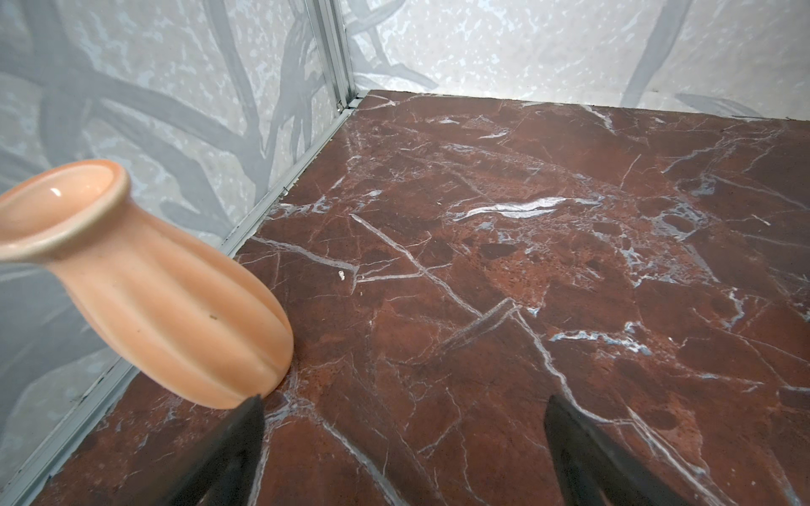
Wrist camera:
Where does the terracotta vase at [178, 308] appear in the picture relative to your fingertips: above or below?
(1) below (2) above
2
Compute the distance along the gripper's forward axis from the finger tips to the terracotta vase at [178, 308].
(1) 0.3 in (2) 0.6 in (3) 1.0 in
3
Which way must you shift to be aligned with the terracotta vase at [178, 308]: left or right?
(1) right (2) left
2
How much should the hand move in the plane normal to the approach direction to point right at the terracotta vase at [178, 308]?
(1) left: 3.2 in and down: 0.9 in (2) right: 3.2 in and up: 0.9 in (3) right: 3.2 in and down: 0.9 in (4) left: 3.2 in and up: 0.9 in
4
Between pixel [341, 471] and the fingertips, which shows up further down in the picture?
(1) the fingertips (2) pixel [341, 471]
2
